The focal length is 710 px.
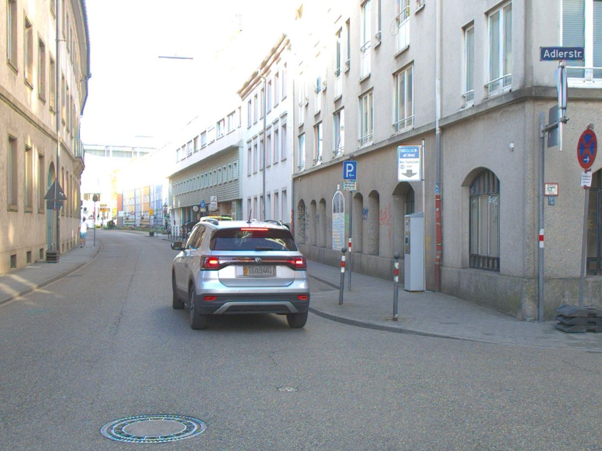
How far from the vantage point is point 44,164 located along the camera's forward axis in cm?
2853

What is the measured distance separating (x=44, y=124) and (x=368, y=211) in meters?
14.1

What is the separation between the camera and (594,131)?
10.7 meters

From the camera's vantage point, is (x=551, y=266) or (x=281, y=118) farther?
(x=281, y=118)

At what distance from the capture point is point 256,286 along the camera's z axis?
9.87m

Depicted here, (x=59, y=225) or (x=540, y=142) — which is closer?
(x=540, y=142)

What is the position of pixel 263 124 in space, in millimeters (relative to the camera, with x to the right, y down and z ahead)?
(-2195, -5641, 41485)

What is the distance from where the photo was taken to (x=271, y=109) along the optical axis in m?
38.9

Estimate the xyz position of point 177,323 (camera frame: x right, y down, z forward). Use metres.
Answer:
(-1.82, 1.38, 10.49)

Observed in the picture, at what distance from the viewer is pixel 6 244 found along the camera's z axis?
68.8 ft

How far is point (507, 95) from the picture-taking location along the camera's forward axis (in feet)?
40.4

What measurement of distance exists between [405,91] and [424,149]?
283 cm

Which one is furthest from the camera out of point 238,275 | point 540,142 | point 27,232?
point 27,232

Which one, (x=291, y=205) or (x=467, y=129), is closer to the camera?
(x=467, y=129)

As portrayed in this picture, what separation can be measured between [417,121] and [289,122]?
1741 centimetres

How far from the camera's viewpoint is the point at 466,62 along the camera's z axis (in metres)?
14.4

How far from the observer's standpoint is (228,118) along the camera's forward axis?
53.3 metres

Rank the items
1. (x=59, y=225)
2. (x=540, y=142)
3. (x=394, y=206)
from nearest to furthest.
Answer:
(x=540, y=142) < (x=394, y=206) < (x=59, y=225)

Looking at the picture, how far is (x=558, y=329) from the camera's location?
10595mm

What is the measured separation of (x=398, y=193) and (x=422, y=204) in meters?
2.20

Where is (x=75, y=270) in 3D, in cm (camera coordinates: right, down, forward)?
(-763, 146, 2398)

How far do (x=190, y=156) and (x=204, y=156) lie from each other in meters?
7.80

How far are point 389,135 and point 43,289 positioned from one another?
31.4 ft
